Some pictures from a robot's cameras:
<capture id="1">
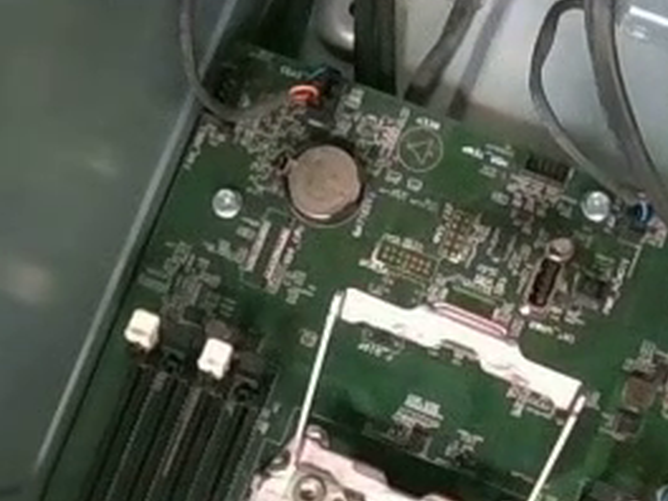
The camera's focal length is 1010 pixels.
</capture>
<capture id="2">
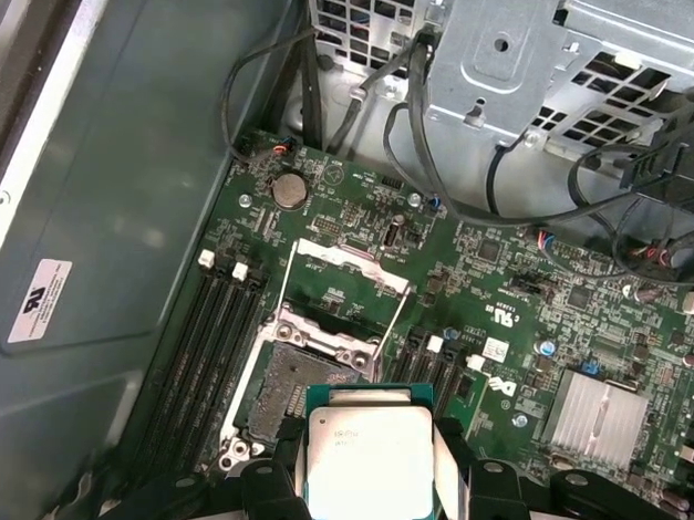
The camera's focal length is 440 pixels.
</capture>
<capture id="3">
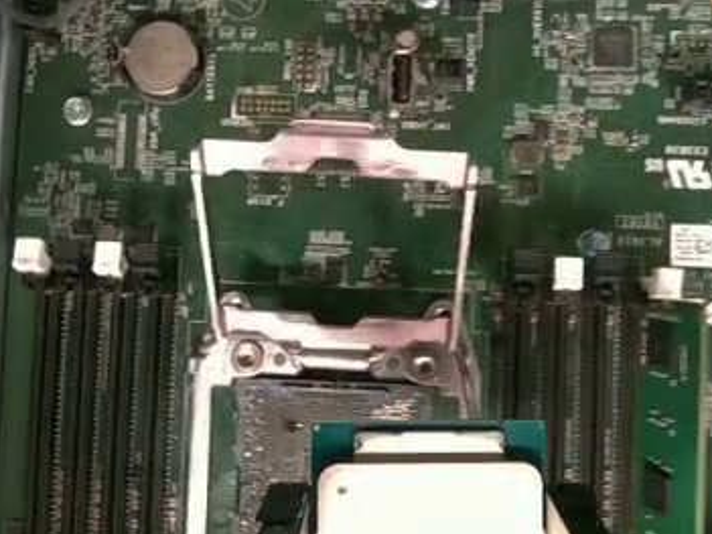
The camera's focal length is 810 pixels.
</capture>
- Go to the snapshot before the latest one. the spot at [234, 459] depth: 24.8 centimetres
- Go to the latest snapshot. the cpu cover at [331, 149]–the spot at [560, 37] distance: 7.0 centimetres
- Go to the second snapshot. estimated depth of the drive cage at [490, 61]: 18.4 centimetres
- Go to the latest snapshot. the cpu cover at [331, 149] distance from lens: 21.5 centimetres
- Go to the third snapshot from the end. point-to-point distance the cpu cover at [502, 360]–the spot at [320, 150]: 7.5 centimetres
